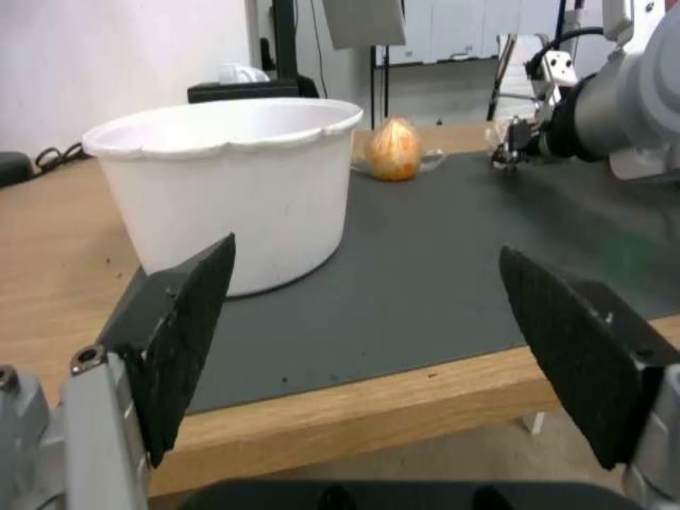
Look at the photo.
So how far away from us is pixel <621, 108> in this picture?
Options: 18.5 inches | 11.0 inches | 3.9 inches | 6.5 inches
11.0 inches
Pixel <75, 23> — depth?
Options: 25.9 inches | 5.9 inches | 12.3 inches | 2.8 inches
25.9 inches
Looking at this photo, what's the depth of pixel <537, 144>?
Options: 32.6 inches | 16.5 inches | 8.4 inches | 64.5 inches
16.5 inches
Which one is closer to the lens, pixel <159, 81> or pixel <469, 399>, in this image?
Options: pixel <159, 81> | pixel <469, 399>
pixel <469, 399>
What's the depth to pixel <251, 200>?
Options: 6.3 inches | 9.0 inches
9.0 inches
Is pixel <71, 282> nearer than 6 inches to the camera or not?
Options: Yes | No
No
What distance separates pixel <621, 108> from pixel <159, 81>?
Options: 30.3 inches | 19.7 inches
30.3 inches
